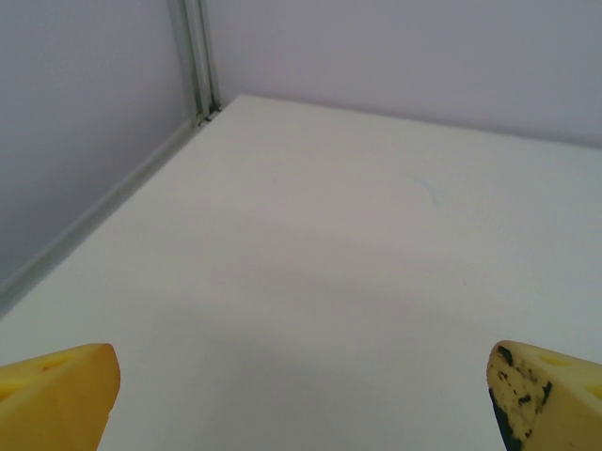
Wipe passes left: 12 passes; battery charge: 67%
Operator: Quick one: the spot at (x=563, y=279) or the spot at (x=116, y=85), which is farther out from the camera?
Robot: The spot at (x=116, y=85) is the more distant one.
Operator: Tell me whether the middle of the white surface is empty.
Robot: Yes, it's empty.
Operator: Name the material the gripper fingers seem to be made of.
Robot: Plastic, by the look of it
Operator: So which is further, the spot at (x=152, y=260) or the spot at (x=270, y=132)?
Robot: The spot at (x=270, y=132), it's more distant.
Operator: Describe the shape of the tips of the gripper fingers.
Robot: Blunt with rounded corners
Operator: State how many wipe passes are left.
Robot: 12 passes
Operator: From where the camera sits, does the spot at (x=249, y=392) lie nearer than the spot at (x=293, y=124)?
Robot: Yes.
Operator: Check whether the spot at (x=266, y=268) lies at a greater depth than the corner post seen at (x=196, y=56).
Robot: No.
